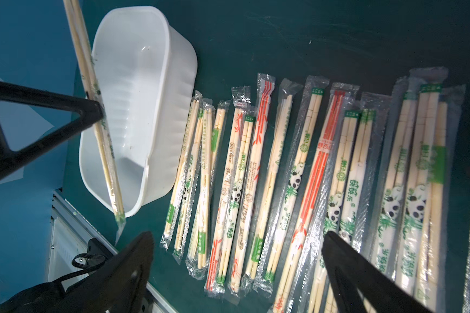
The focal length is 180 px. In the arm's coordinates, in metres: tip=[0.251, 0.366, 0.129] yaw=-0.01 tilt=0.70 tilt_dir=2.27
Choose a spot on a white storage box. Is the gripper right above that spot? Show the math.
White storage box: at (145, 58)
Spot straight below the gripper: (285, 199)
Error right in the picture ≈ -0.232 m
Error up in the picture ≈ 0.193 m
Picture right, in the arm's axes = (cos(yaw), sin(yaw)) = (cos(-0.01), sin(-0.01)) = (1.000, -0.010)
Picture up, in the arm's axes = (-sin(yaw), cos(yaw)) = (0.010, 1.000)
Move = error right · picture right + error up · picture up = -0.232 · (1.000, -0.010) + 0.193 · (0.010, 1.000) = (-0.230, 0.195) m
Goal = tip + move = (0.251, 0.366) + (-0.230, 0.195) = (0.021, 0.561) m
Distance to move = √((-0.230)² + 0.195²) = 0.302 m
Lined up (within 0.02 m)? 0.302 ≥ 0.02, so no
